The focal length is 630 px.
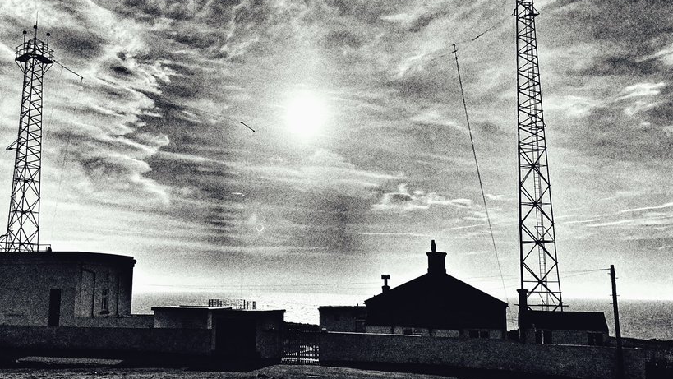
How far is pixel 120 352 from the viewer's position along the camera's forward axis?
103 ft

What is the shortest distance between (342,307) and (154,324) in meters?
16.8

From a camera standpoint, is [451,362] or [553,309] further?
[553,309]

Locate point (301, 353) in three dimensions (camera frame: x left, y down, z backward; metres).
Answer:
(1.83, 8.47, -32.51)

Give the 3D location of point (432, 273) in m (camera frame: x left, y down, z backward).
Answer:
(-6.80, 6.03, -45.81)

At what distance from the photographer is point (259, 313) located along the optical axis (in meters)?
32.9

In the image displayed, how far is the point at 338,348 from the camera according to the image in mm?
32230

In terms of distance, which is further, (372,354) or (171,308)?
(171,308)

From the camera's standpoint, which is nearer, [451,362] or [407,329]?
[451,362]

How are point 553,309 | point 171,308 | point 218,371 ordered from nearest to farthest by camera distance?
1. point 218,371
2. point 171,308
3. point 553,309

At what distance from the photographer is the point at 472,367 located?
31510 mm

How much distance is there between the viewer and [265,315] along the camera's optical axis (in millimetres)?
33133

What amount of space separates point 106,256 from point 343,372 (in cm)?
1714

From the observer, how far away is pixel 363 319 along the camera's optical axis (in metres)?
49.6

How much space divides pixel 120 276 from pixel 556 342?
31.8 metres

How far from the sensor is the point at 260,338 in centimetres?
3184

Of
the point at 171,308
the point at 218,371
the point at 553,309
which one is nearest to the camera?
the point at 218,371

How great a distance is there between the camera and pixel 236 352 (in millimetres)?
31859

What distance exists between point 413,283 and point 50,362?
83.4 feet

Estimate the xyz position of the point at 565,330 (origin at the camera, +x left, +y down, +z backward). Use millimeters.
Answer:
(-16717, 10335, -47940)

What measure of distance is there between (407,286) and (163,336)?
1908 centimetres

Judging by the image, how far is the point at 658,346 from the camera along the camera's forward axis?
66.5 metres

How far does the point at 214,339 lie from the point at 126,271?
11.3 meters
